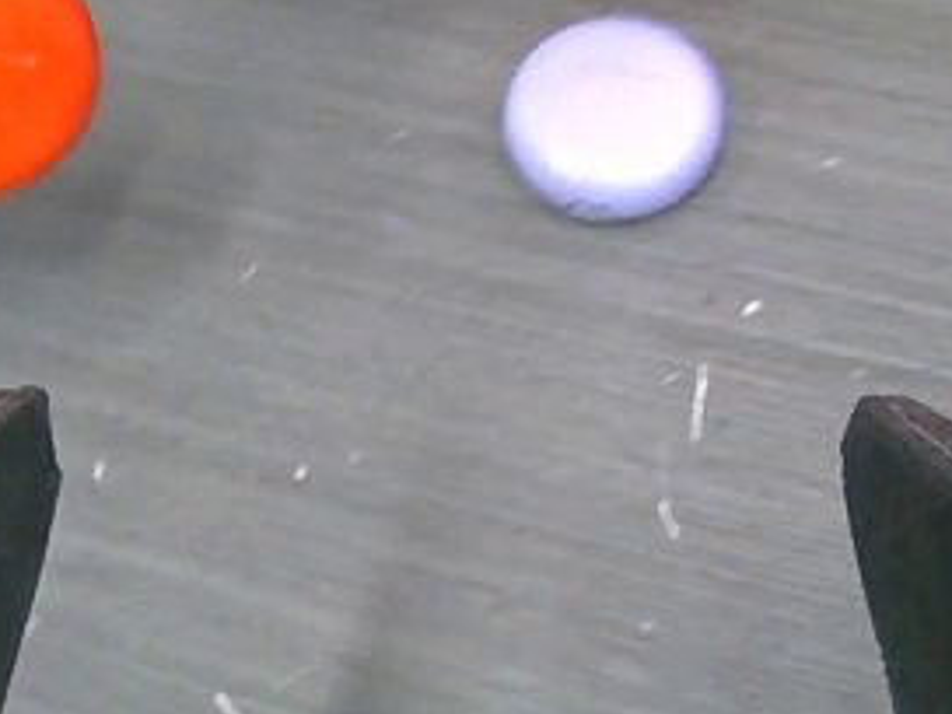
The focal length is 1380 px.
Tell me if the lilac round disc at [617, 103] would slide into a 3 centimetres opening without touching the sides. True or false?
False.
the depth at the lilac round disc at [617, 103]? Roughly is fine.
30 centimetres.
